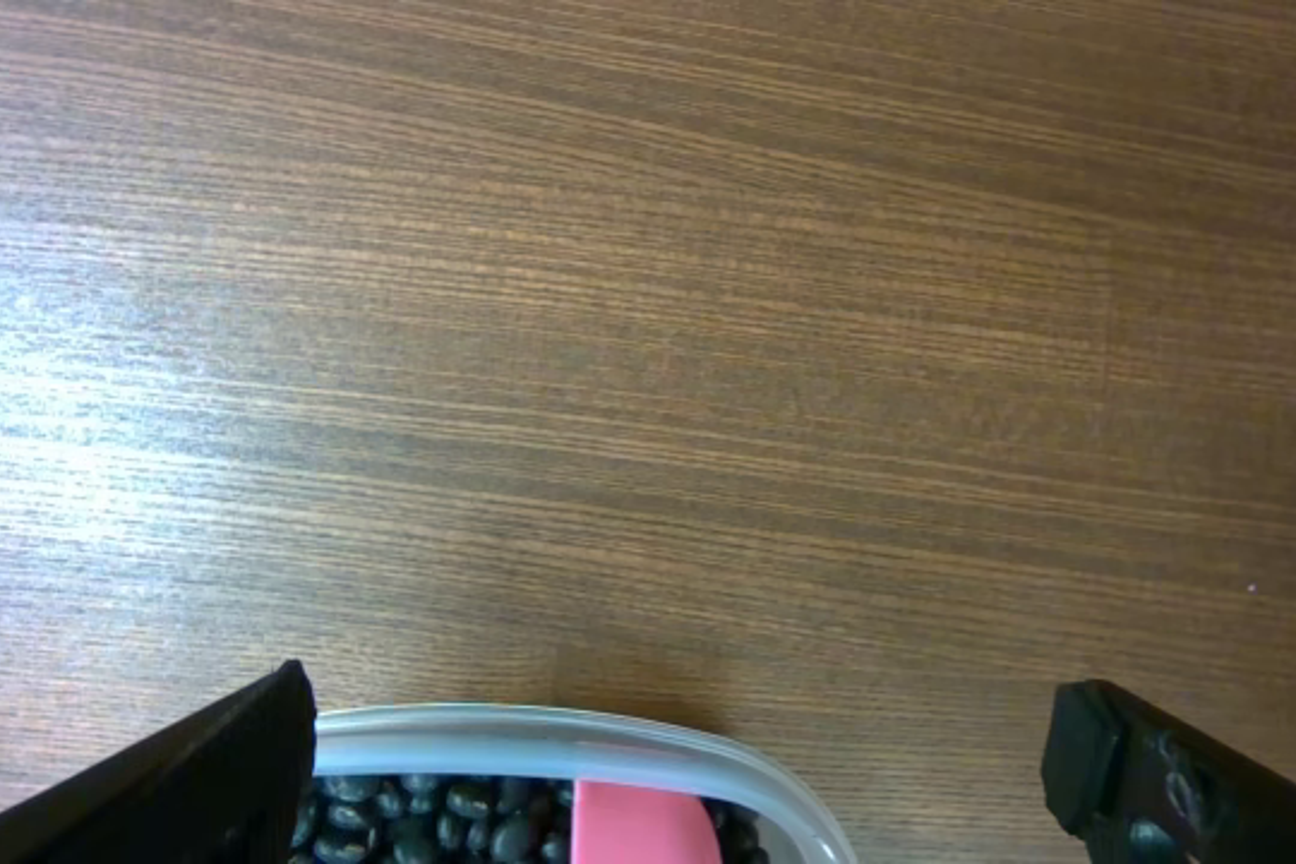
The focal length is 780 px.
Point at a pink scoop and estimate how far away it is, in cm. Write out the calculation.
Position in the image: (639, 826)
Edge pixels: (574, 821), (709, 821)
Size in pixels = 709 − 574 = 135 px
Actual size ≈ 3.1 cm
Distance from the camera = focal length × actual size ÷ size in pixels = 780 × 3.1 ÷ 135 = 17.9 cm
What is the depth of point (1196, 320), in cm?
25.7
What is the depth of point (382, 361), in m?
0.240
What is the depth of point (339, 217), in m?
0.243
